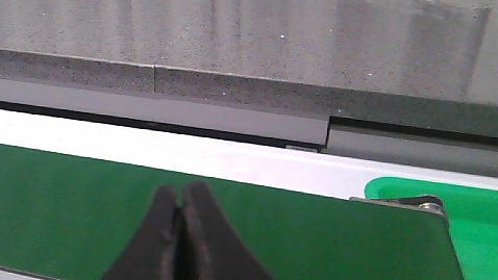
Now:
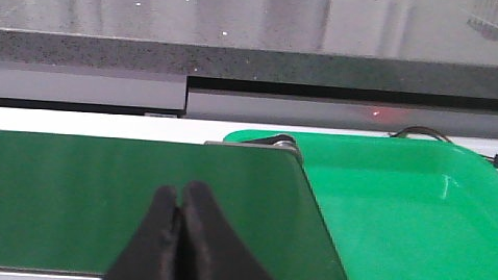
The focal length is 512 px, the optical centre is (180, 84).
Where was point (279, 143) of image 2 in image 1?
[425, 204]
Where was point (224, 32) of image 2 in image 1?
[369, 73]
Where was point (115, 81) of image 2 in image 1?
[260, 116]
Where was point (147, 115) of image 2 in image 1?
[288, 147]
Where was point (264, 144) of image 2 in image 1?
[409, 204]
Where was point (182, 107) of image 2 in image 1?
[323, 142]
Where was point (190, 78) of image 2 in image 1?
[332, 118]
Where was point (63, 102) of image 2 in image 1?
[211, 130]
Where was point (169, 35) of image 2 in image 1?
[313, 76]
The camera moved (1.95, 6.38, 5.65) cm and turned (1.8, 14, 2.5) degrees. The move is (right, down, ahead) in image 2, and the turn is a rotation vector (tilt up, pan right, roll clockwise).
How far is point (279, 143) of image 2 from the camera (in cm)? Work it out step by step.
In image 1: (425, 204)
Lens distortion: small
Without the rotation = (425, 204) rotated by (-1.8, -14, -2.5) degrees = (291, 203)
Parallax in y = 203 - 143 = 60 px
Pixels from centre = 203 - 84 = 119 px
Depth = (focal length * move down - pixels from centre * move ahead) / parallax = (512 * 6.38 - 119 * 5.65) / 60 = (3266.56 - 672.35) / 60 = 2594.21 / 60 = 43.2 cm
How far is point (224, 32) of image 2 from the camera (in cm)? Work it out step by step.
In image 1: (369, 73)
Lens distortion: small
Without the rotation = (369, 73) rotated by (-1.8, -14, -2.5) degrees = (236, 84)
Parallax in y = 84 - 32 = 52 px
Pixels from centre = 84 - 84 = 0 px
Depth = (focal length * move down - pixels from centre * move ahead) / parallax = (512 * 6.38 - 0 * 5.65) / 52 = (3266.56 - 0) / 52 = 3266.56 / 52 = 62.8 cm
